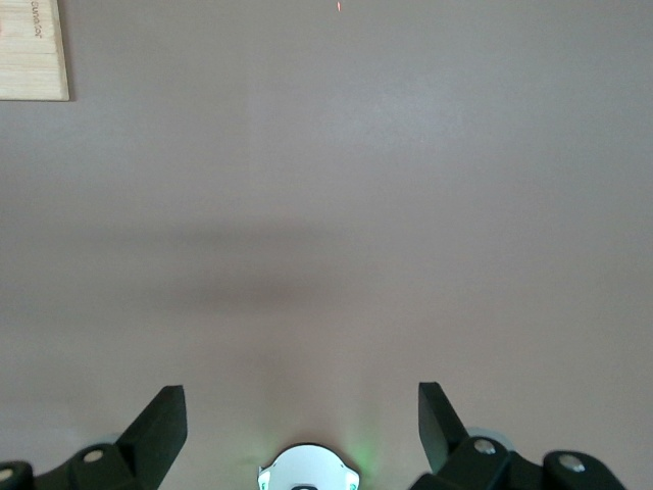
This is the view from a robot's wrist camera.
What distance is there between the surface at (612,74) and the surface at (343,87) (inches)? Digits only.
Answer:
15.9
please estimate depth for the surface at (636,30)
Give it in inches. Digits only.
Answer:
22.5
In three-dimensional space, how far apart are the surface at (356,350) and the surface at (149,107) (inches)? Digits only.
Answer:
20.5
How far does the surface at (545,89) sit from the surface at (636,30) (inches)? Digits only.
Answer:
5.7
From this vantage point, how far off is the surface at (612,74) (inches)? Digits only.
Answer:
23.0
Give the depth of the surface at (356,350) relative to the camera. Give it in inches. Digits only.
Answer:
27.1
